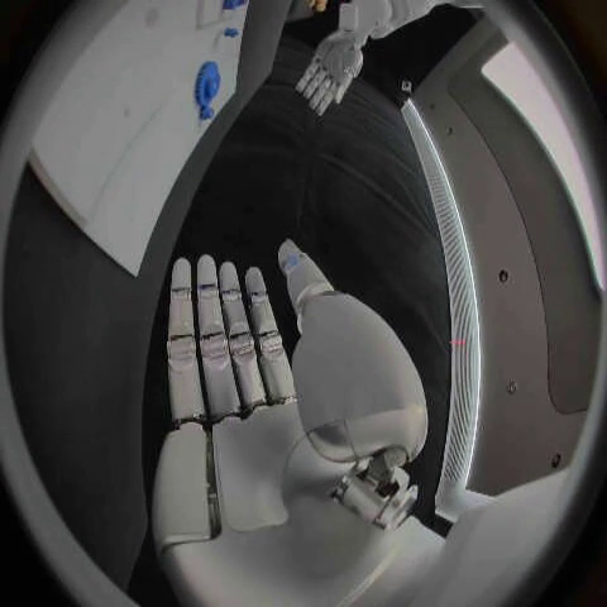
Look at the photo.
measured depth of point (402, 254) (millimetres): 882
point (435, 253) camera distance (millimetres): 1024
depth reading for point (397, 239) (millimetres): 905
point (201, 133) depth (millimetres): 219
